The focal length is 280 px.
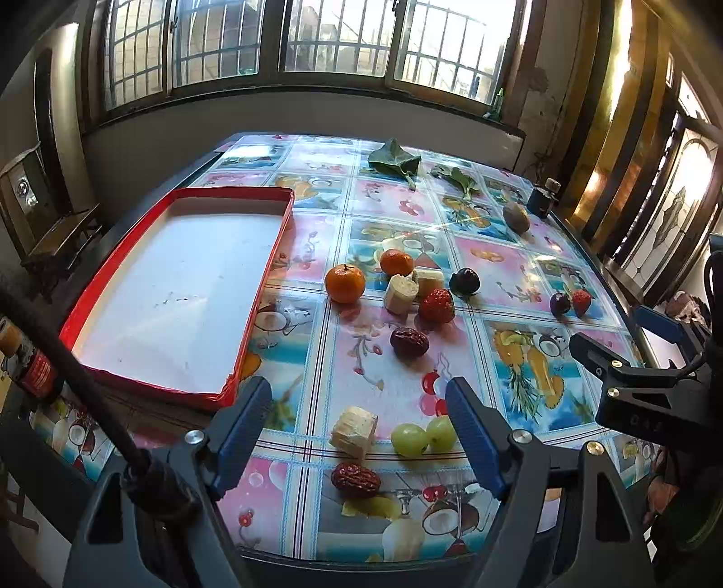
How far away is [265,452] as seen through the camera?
0.156 meters

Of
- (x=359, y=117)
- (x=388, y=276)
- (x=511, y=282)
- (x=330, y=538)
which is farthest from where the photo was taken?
(x=359, y=117)

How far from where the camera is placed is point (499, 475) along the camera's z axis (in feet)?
0.205

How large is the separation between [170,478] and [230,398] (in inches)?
4.67

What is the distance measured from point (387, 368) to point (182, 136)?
5.264 ft

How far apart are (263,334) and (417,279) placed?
147 mm

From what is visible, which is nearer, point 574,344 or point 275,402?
point 574,344

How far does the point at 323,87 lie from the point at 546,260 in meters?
1.221

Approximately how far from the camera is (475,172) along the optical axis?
0.559 metres

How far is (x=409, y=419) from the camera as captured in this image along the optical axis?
186mm

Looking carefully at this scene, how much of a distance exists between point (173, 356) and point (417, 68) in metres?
1.638

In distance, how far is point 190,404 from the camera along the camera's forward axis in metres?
0.154

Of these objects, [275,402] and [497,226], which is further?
[497,226]

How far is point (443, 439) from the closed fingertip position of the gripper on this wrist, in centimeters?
8.2

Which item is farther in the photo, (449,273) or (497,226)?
(497,226)

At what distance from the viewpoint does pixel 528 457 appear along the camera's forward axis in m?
0.061

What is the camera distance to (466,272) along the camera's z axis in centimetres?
27.4

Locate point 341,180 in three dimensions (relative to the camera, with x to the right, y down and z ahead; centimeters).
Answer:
(-3.0, -21.6, 44.5)

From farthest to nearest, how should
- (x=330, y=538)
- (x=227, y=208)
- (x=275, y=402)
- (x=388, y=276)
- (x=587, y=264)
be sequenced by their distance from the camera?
(x=587, y=264) → (x=227, y=208) → (x=388, y=276) → (x=275, y=402) → (x=330, y=538)

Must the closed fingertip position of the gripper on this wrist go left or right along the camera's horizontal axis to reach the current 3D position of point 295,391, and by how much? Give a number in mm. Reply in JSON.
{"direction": "left", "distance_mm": 45}

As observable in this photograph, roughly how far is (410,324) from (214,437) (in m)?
0.199

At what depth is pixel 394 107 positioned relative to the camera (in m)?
1.066

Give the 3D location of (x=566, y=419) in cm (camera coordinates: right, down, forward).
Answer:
(19.3, 10.5, 18.9)

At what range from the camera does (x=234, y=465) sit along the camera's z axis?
71 millimetres

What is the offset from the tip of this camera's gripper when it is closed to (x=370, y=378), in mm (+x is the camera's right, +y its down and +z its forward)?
(9, 20, 76)

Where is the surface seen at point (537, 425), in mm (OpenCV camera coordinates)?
(153, 102, 186)

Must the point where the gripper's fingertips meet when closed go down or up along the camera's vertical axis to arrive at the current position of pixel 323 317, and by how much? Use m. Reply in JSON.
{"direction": "up", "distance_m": 0.025}
